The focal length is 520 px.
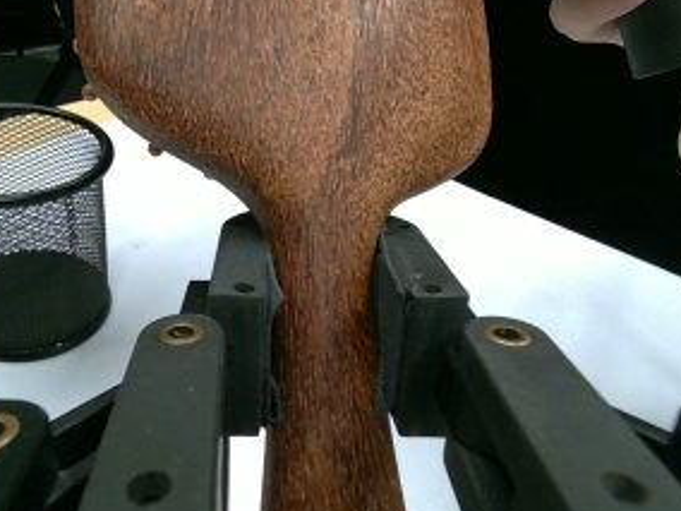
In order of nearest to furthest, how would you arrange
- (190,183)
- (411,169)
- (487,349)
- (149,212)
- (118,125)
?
(487,349)
(411,169)
(149,212)
(190,183)
(118,125)

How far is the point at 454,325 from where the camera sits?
0.071 metres

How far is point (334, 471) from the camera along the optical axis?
2.97 inches

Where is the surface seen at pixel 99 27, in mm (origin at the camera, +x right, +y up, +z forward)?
(-38, 36, 79)

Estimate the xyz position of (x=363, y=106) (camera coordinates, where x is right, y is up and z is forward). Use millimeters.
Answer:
(3, 23, 83)

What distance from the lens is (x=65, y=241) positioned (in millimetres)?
217

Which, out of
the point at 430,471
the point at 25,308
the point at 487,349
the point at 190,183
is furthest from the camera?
the point at 190,183

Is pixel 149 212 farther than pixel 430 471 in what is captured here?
Yes

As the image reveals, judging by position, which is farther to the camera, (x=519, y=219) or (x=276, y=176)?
(x=519, y=219)

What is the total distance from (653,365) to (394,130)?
14.10 inches

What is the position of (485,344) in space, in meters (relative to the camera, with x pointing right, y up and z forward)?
(0.018, -0.011, 0.066)

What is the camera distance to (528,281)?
1.359 ft

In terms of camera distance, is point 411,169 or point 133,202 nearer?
point 411,169

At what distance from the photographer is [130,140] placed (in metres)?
0.441

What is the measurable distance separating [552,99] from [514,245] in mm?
277

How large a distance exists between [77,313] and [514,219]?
1.249 ft

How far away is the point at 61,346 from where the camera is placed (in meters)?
0.249

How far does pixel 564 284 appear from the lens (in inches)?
16.72

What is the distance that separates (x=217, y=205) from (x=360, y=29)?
0.325m

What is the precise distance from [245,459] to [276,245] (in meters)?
0.183

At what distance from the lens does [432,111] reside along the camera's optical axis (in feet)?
0.289

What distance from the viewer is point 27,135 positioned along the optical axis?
0.818 feet
